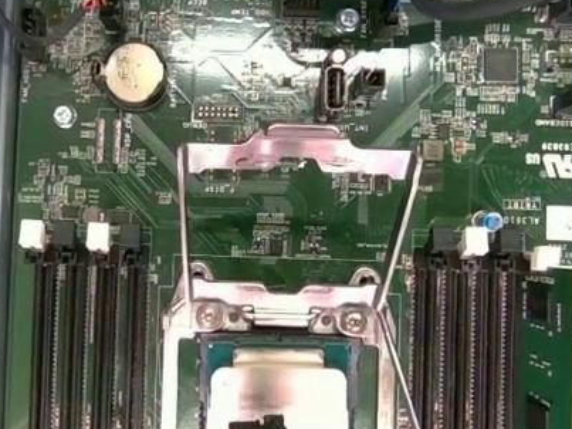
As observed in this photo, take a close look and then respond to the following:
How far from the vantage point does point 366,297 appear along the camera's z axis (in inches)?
7.33

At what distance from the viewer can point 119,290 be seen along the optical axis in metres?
0.180

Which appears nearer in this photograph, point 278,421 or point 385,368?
point 278,421

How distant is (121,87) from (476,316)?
137 millimetres

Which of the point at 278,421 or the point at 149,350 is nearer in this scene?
the point at 278,421

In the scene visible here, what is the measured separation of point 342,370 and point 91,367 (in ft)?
0.267

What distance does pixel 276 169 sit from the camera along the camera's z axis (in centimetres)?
18.9

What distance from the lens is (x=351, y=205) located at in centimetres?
19.1

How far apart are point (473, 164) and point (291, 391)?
96 millimetres

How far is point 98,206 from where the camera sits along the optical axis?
7.19 inches

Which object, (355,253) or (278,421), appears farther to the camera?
(355,253)

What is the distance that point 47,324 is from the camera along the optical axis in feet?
0.578

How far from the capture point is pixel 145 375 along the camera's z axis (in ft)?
0.593

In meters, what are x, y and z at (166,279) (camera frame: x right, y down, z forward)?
(-0.039, 0.021, 0.184)

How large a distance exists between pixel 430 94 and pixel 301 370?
0.101 m

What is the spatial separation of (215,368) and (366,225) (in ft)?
0.223

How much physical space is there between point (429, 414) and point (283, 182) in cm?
8.9

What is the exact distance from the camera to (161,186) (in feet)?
0.608

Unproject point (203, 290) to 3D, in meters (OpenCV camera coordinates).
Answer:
(-0.027, 0.025, 0.182)

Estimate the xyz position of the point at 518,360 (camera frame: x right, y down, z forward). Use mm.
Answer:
(73, 46, 186)

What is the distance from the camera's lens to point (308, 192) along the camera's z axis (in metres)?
0.190
